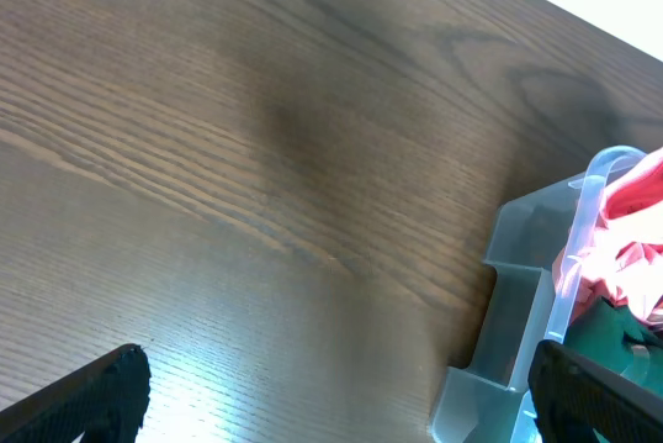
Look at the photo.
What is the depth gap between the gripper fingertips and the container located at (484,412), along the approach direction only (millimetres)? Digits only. 143
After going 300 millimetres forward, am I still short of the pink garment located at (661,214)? Nope
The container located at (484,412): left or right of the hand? right
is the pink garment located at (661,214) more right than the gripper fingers Yep
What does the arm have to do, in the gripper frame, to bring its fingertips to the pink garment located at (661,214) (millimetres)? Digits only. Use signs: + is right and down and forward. (204, 30, 150)
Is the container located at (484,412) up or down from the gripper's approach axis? down
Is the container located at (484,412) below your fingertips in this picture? Yep
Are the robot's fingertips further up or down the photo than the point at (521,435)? Up
